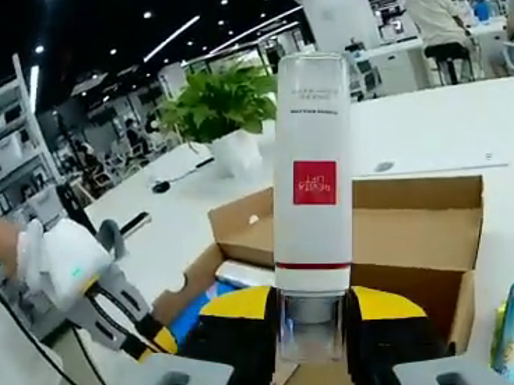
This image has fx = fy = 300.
Prompt: Does the item @ (312, 208) measure wider than 1.5 centimetres across?
Response: yes

Prompt: I'd like the distance from the camera to the potted plant @ (229, 110). Use cm.
Response: 75.8 centimetres

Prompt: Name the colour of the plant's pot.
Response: The plant's pot is white.

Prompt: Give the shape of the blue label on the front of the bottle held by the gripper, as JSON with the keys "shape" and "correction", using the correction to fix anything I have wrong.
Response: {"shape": "square", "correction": "The label is red, not blue."}

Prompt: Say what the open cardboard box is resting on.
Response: On a white table.

